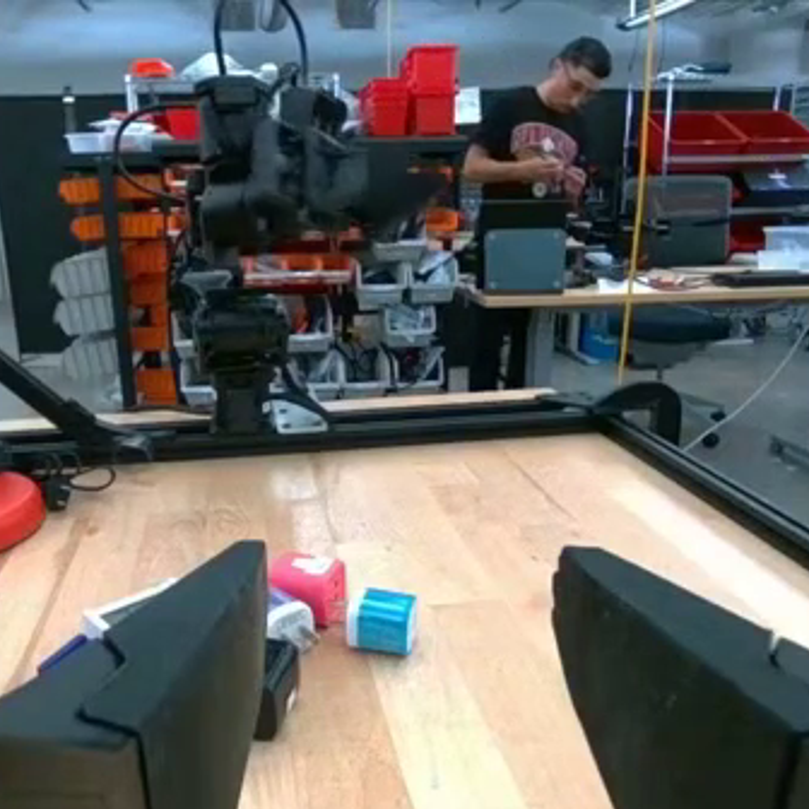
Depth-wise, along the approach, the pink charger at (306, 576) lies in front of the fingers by 30 cm.
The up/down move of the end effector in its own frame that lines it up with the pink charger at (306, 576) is 17 cm down.
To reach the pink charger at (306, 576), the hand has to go left.
